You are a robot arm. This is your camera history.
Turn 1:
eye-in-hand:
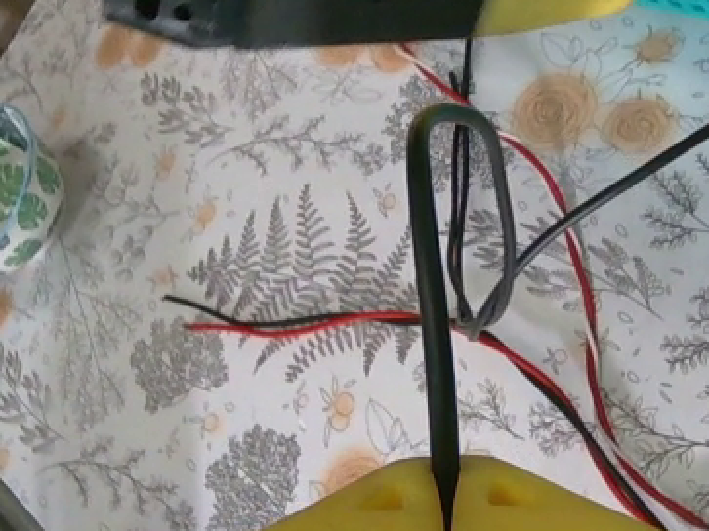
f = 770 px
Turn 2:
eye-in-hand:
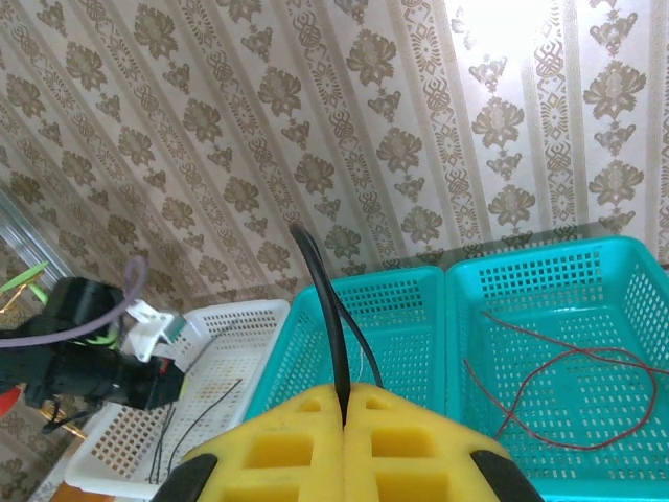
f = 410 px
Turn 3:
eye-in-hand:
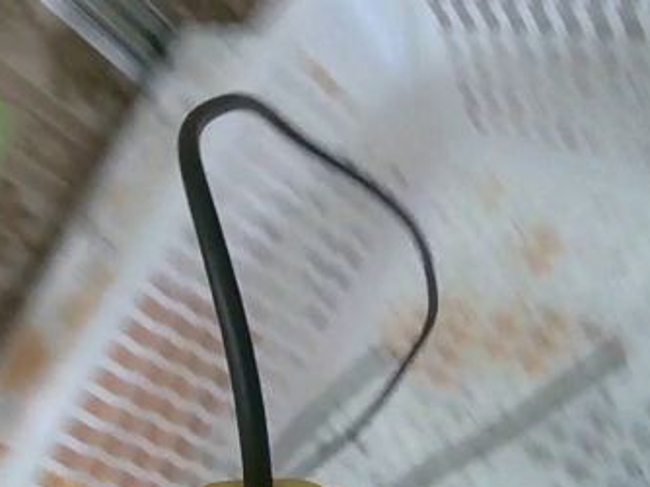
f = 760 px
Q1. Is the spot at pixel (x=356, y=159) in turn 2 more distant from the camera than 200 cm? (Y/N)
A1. N

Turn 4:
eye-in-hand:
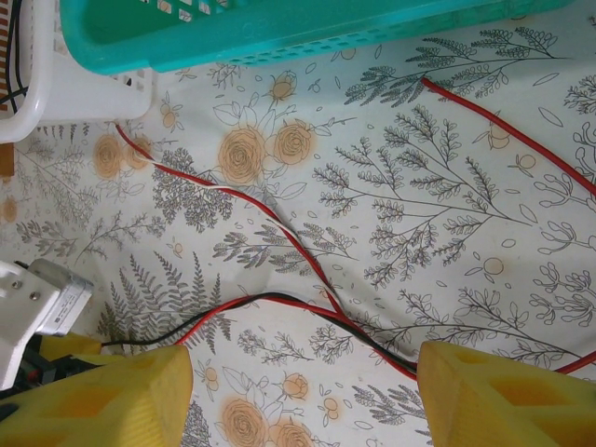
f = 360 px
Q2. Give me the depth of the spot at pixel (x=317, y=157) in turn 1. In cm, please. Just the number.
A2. 41.7

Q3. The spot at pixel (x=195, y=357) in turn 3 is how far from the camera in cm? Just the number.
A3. 29.8

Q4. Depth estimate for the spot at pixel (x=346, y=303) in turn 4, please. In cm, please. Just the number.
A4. 22.4

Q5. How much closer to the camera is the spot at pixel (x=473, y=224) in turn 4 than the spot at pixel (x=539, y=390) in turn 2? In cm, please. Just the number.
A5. 34.2

